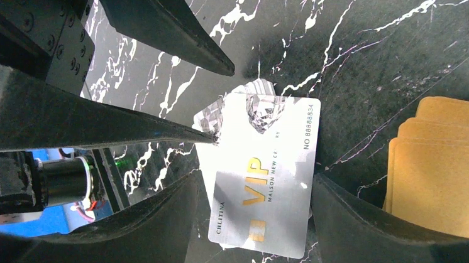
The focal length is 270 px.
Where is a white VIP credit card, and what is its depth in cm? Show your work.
Pixel: (268, 137)
Edge pixels: (255, 250), (272, 96)
Size in the image = √((272 − 255)² + (250 − 96)²) = 155 px
Actual size ≈ 8.5 cm
Depth = focal length × actual size / size in the image = 270 × 8.5 / 155 = 14.8 cm
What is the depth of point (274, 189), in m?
0.147
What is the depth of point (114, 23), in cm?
15.0
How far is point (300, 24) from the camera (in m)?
0.153
